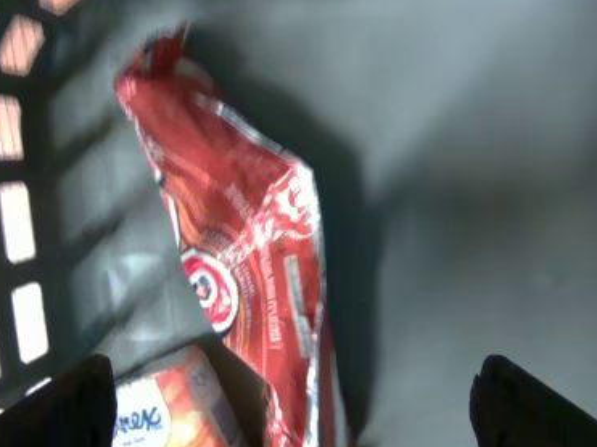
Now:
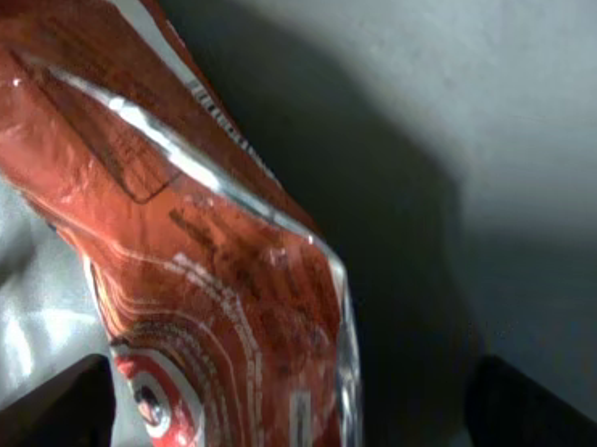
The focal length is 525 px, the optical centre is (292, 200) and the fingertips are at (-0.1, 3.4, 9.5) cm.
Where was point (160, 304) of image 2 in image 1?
[218, 219]
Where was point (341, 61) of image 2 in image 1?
[295, 101]
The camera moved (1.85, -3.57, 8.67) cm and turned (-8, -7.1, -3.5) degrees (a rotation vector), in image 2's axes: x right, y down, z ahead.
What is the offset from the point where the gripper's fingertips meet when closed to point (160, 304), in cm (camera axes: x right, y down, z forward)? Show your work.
In image 1: (218, 219)
Lens distortion: small
With the camera's turn undone = (218, 219) rotated by (8, 7.1, 3.5) degrees = (285, 143)
Parallax in y = 143 - 304 = -161 px
Pixels from centre = 143 - 200 = -57 px
Depth = (focal length · move down - pixels from centre · move ahead) / parallax = (525 · (-3.57) - (-57) · 8.67) / (-161) = (-1874.25 - (-494.19)) / (-161) = -1380.06 / (-161) = 8.6 cm
Right of the camera = (x - centre x) · depth / focal length = (160 - 292) · 8.6 / 525 = -2.2 cm
Down from the camera = (y - centre y) · depth / focal length = (304 - 200) · 8.6 / 525 = 1.7 cm
From the fingertips = (right, down, depth) - fingertips = (-2.2, 1.7, 8.6) - (-0.1, 3.4, 9.5) = (-2.1, -1.7, -0.9) cm
Would the fingertips close on that exact spot? no
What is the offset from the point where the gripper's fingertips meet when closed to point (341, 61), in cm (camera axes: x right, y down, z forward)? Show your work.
In image 1: (295, 101)
Lens distortion: small
With the camera's turn undone = (295, 101) rotated by (8, 7.1, 3.5) degrees = (371, 24)
Parallax in y = 24 - 61 = -37 px
Pixels from centre = 24 - 200 = -176 px
Depth = (focal length · move down - pixels from centre · move ahead) / parallax = (525 · (-3.57) - (-176) · 8.67) / (-37) = (-1874.25 - (-1525.92)) / (-37) = -348.33 / (-37) = 9.4 cm
Right of the camera = (x - centre x) · depth / focal length = (341 - 292) · 9.4 / 525 = 0.9 cm
Down from the camera = (y - centre y) · depth / focal length = (61 - 200) · 9.4 / 525 = -2.5 cm
From the fingertips = (right, down, depth) - fingertips = (0.9, -2.5, 9.4) - (-0.1, 3.4, 9.5) = (1.0, -5.9, -0.1) cm
Would the fingertips close on that exact spot? no
